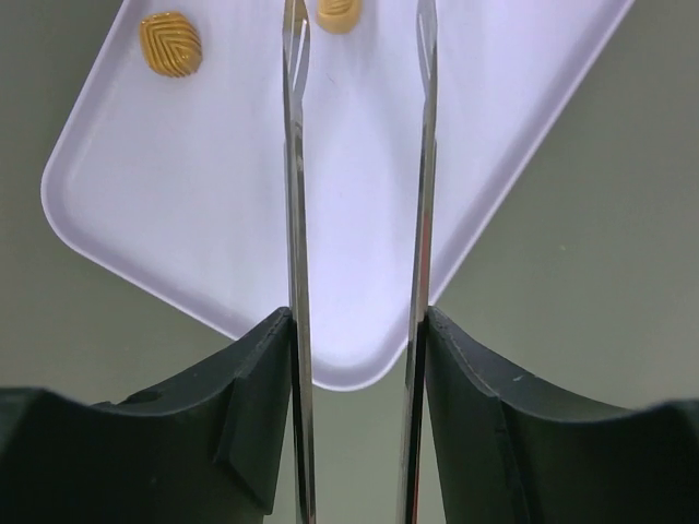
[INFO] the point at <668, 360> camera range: 10.5 in
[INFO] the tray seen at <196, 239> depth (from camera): 9.7 in
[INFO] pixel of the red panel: Not in the image
